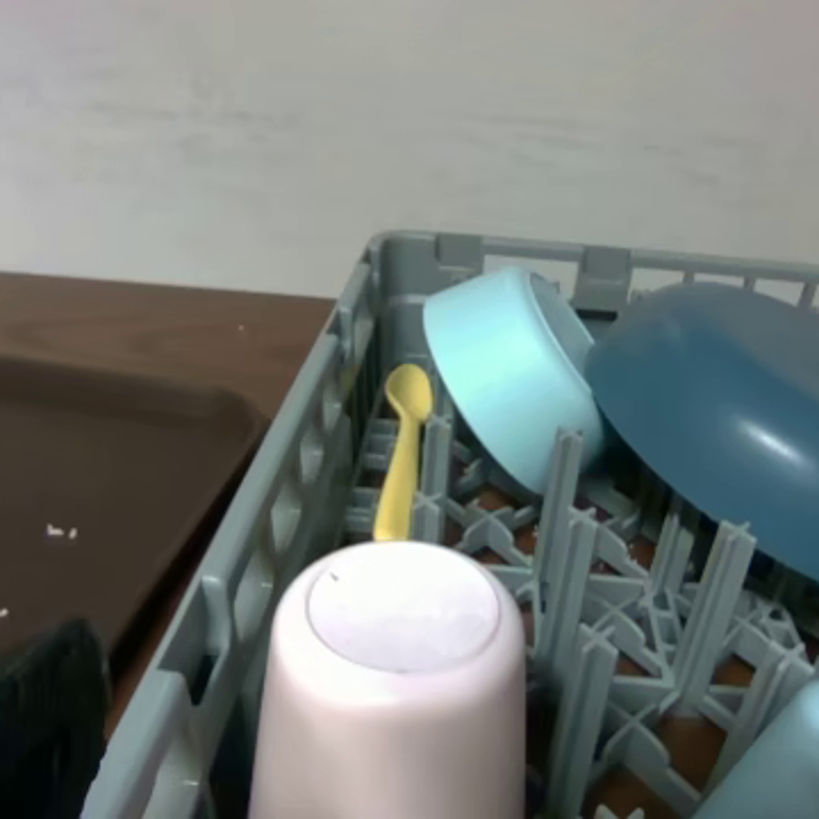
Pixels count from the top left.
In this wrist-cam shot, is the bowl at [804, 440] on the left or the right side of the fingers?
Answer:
right
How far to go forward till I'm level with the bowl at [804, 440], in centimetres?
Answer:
about 17.2 cm
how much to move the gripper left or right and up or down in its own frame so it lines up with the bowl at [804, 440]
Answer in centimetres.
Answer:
12.8 cm right, 5.4 cm down
